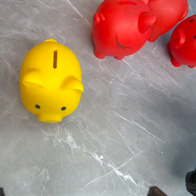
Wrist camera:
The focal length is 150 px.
Before I do anything, I need to know how wide the yellow piggy bank located at <51, 81> is. Measure in centimetres. Just the number.

8.7

Give me the depth of the yellow piggy bank located at <51, 81>. Measure in centimetres. Just the number.

19.5

